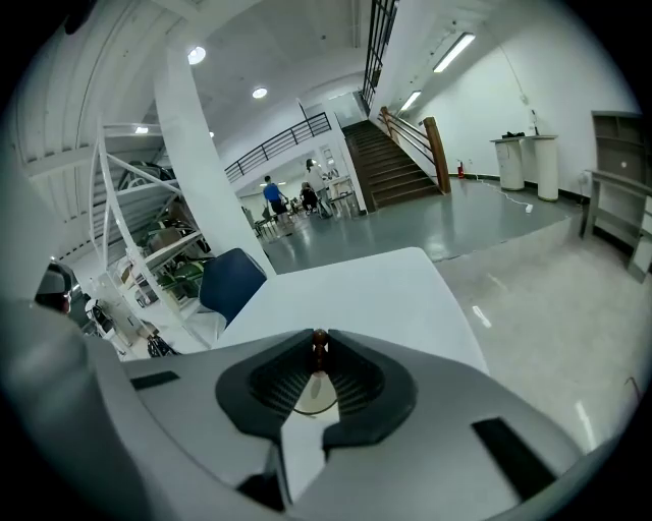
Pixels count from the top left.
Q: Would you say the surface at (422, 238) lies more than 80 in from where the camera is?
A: No.
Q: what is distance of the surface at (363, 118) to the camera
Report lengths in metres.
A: 5.068
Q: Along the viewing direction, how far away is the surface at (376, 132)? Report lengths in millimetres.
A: 4051
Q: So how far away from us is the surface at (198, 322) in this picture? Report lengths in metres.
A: 1.534
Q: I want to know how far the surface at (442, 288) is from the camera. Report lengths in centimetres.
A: 28.3
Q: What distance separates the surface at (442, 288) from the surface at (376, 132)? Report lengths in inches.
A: 226.2
